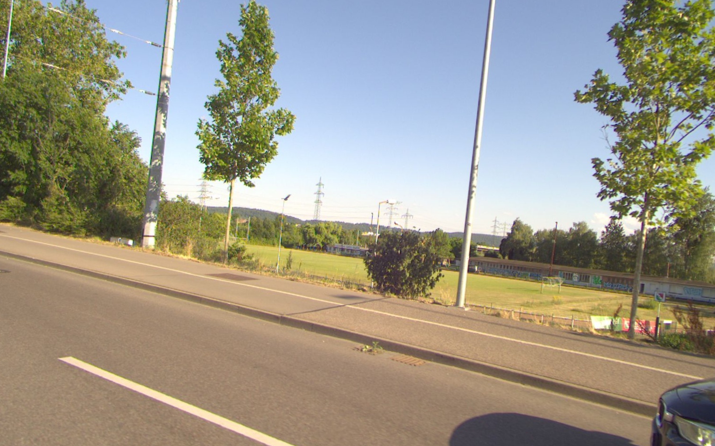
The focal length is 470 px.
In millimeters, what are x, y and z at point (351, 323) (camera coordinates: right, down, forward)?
(-110, 1701, 8110)

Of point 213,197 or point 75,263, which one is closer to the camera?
point 75,263

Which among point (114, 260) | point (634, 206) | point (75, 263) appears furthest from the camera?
point (114, 260)

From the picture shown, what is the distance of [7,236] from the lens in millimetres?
17427

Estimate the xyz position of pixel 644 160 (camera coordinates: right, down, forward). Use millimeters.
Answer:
(6169, -1301, 9826)

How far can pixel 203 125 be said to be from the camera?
1515 cm

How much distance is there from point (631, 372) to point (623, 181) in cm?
556

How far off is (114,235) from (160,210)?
2.42m

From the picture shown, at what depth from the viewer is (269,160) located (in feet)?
51.6

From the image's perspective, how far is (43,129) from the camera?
79.6 feet

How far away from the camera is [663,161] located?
930 centimetres

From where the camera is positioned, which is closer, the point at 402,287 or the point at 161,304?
the point at 161,304

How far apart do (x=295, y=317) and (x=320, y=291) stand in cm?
347

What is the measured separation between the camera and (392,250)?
13161mm

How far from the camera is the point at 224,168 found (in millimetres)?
17194

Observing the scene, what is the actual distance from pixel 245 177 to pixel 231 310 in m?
8.51

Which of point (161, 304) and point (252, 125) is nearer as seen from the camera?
point (161, 304)

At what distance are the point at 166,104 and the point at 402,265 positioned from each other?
11.6 meters

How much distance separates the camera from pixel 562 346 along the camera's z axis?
7.82 metres

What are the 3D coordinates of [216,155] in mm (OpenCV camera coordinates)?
(-4583, -2084, 15500)

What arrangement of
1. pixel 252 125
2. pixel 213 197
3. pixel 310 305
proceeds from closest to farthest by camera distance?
pixel 310 305
pixel 252 125
pixel 213 197

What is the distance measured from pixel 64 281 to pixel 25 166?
62.2 feet

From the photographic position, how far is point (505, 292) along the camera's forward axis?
67.0 meters
